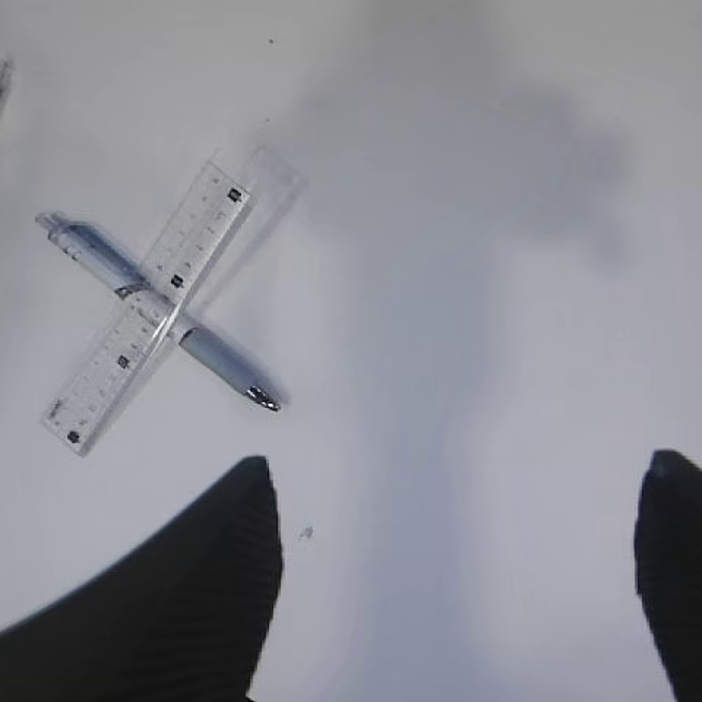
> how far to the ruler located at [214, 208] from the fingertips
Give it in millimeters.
243 millimeters
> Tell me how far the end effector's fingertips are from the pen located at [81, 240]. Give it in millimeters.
295 millimeters
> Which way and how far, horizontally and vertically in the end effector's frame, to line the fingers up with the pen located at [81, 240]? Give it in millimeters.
left by 173 millimeters; down by 34 millimeters
